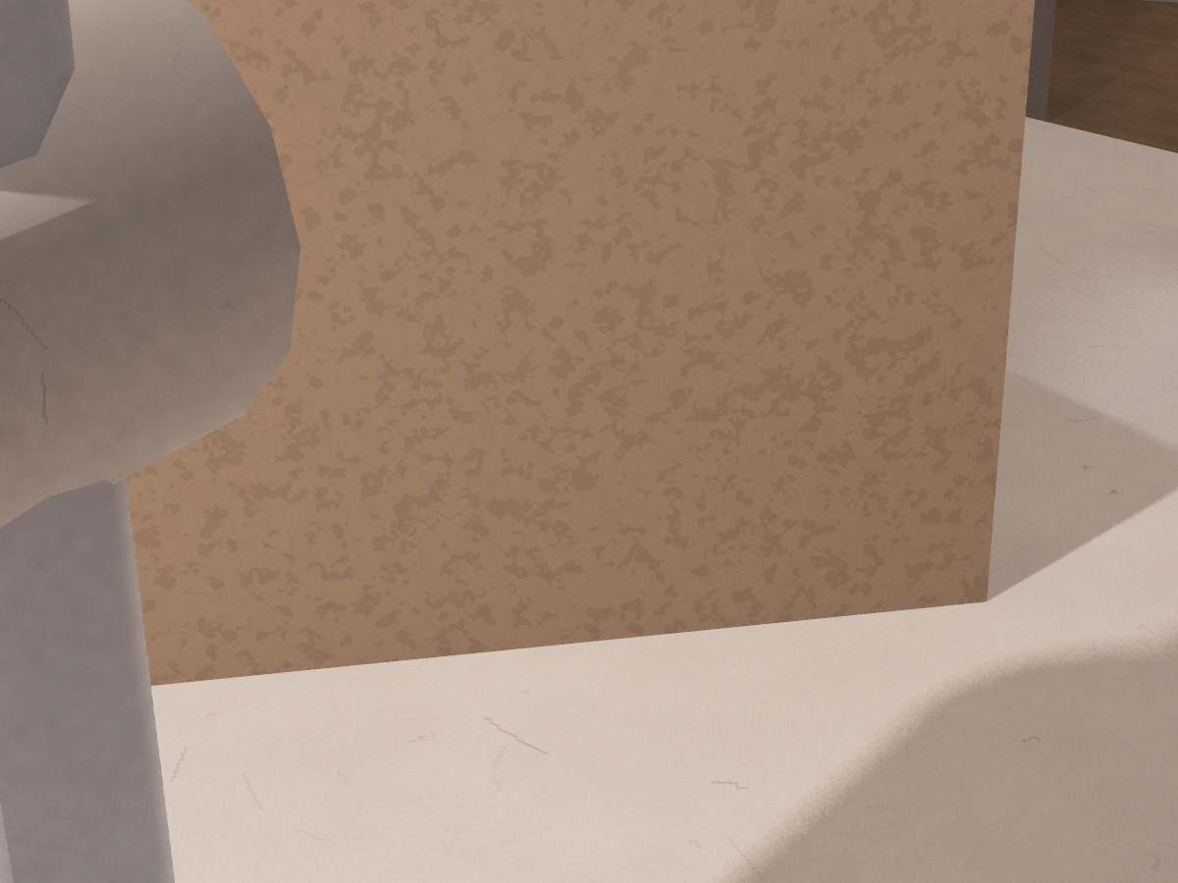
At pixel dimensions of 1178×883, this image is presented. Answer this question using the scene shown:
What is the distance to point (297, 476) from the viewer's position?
20.61 inches

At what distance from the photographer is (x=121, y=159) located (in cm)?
26.0

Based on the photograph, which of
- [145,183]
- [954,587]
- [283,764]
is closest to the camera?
[145,183]

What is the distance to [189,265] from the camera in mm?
267

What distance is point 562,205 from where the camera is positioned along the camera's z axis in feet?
1.651

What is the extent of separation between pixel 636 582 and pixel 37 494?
296 millimetres

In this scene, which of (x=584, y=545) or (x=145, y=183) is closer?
(x=145, y=183)

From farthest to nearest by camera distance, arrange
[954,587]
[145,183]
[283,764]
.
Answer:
[954,587] > [283,764] > [145,183]

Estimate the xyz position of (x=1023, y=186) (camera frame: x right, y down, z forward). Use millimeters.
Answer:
(147, -86, 800)

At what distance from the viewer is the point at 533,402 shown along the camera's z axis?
0.524m

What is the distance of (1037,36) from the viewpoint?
279.3 cm

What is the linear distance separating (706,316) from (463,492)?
0.222 feet

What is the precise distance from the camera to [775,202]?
0.511m

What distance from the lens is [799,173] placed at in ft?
1.669

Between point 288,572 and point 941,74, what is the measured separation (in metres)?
0.182

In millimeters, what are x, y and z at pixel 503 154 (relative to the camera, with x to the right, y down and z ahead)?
(-18, -60, 496)

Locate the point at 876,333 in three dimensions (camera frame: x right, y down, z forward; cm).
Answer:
(6.4, -2.4, 53.0)

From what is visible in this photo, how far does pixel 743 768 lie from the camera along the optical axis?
512 mm

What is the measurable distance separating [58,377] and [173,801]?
0.265m

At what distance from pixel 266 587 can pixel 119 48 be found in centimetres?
28.2

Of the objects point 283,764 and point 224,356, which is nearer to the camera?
point 224,356

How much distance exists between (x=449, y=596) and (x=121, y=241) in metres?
0.292
